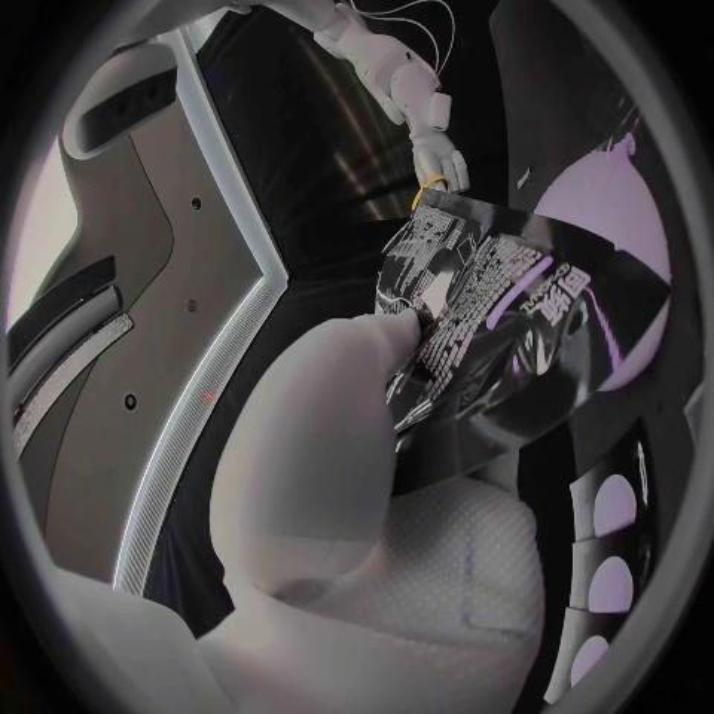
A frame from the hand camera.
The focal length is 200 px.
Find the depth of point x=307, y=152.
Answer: 1.03 meters
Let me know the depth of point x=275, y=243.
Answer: 1.56 meters
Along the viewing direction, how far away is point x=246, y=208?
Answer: 1.28 meters
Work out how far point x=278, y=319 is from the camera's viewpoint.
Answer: 1.49 meters
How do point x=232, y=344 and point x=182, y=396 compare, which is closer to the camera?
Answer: Point x=182, y=396
